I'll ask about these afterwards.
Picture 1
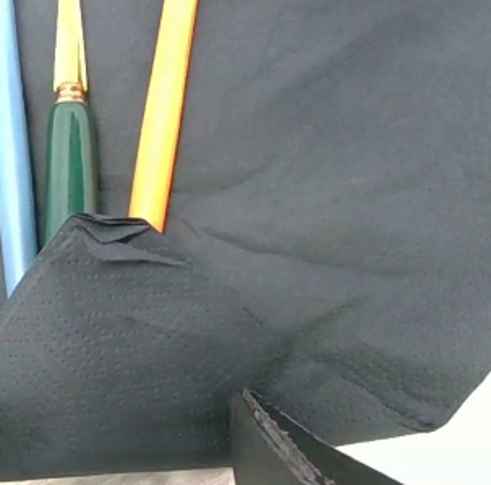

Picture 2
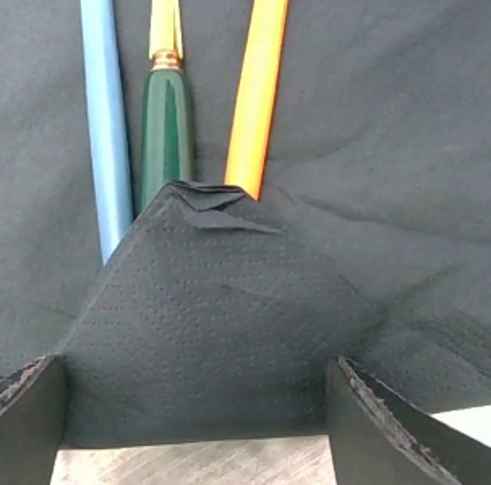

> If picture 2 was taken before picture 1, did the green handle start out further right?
yes
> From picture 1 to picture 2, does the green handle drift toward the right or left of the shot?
right
